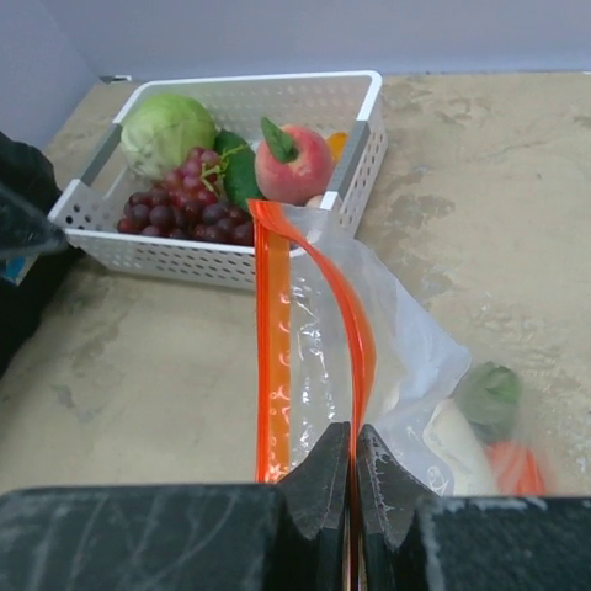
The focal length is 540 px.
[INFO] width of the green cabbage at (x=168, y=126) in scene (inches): 3.6
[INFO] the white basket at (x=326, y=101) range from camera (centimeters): 52.9
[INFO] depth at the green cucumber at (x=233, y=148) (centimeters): 55.2
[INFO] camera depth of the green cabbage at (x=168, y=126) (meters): 0.521
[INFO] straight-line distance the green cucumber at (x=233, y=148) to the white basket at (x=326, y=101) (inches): 4.3
